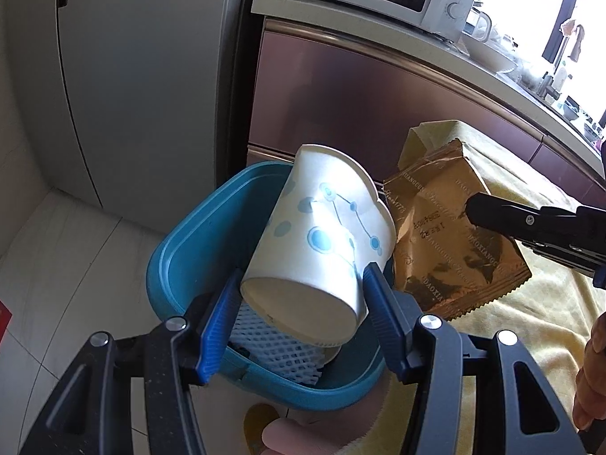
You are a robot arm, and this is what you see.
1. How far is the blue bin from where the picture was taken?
7.9 inches
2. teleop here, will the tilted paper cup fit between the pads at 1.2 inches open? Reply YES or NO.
NO
